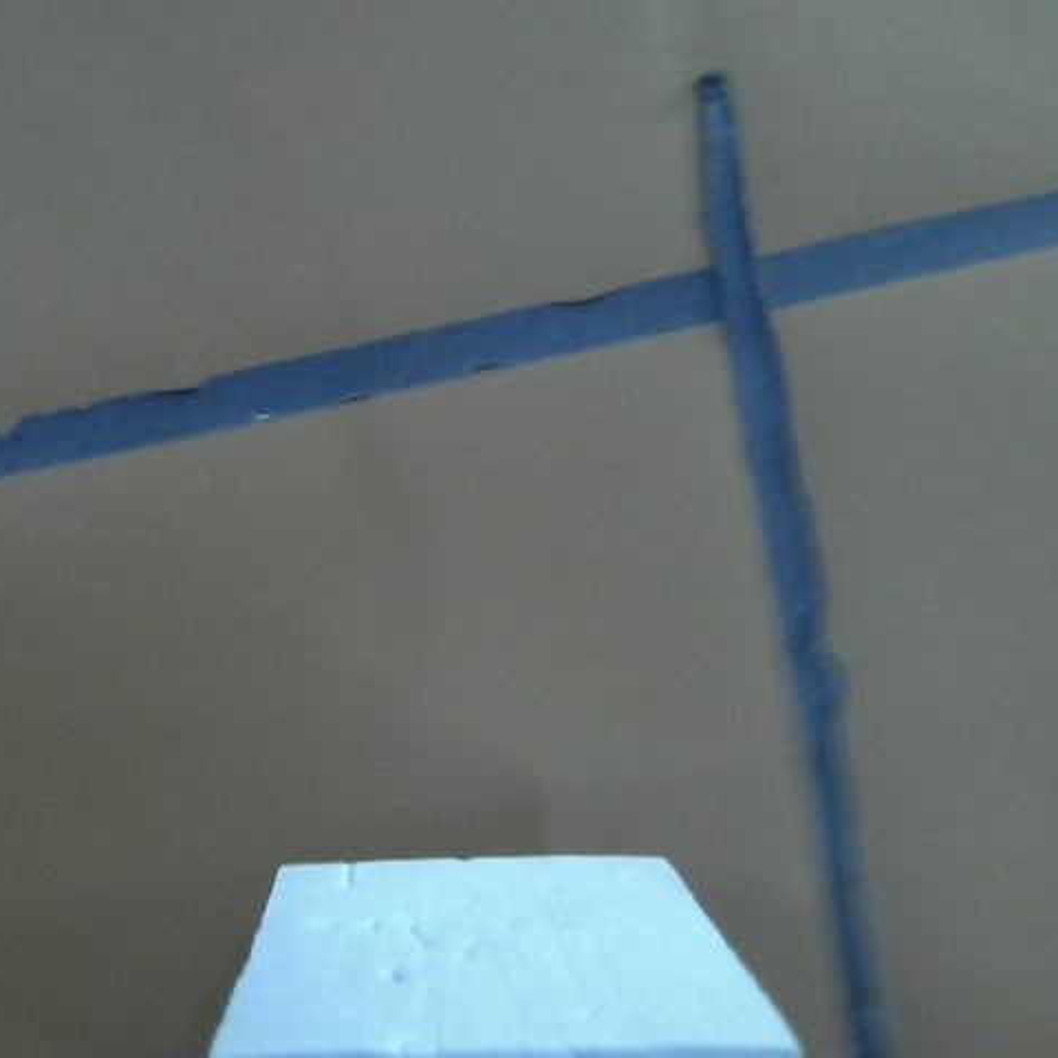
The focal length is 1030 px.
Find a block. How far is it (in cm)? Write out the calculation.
Location: (514, 957)
Opposite edges: (250, 957), (735, 957)
Size in pixels = 735 - 250 = 485 px
Physical size: about 6.3 cm
Depth = focal length * physical size / size in pixels = 1030 * 6.3 / 485 = 13.4 cm
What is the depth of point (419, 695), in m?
0.186
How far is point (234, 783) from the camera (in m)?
0.187
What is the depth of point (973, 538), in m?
0.187
